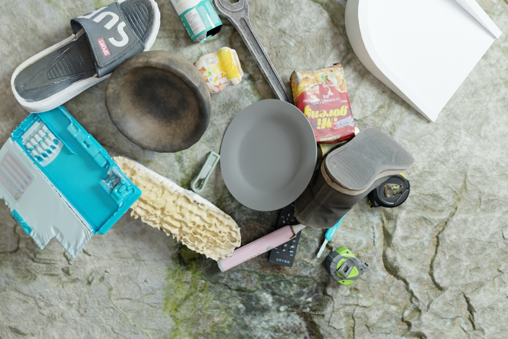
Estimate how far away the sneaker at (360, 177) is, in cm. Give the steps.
Opposite edges: (296, 219), (397, 141)
True span across the line of sight ≈ 20.5 cm
Span in pixels = sqrt((397 - 296)^2 + (219 - 141)^2) = 128 px
Focal length ≈ 430 px
Distance from the camera = focal length * true span / span in pixels = 430 * 20.5 / 128 = 68.9 cm
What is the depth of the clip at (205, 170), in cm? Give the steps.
Opposite edges: (214, 152), (194, 192)
True span across the line of sight ≈ 7.6 cm
Span in pixels = sqrt((214 - 194)^2 + (192 - 152)^2) = 45 px
Distance from the camera = focal length * true span / span in pixels = 430 * 7.6 / 45 = 72.6 cm
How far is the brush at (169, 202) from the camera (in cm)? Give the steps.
Opposite edges: (112, 159), (239, 230)
True span across the line of sight ≈ 24.4 cm
Span in pixels = sqrt((239 - 112)^2 + (230 - 159)^2) = 145 px
Distance from the camera = focal length * true span / span in pixels = 430 * 24.4 / 145 = 72.4 cm
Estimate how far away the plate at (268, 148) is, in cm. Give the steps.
Opposite edges: (268, 99), (268, 211)
True span across the line of sight ≈ 17.9 cm
Span in pixels = 211 - 99 = 112 px
Distance from the camera = focal length * true span / span in pixels = 430 * 17.9 / 112 = 68.7 cm
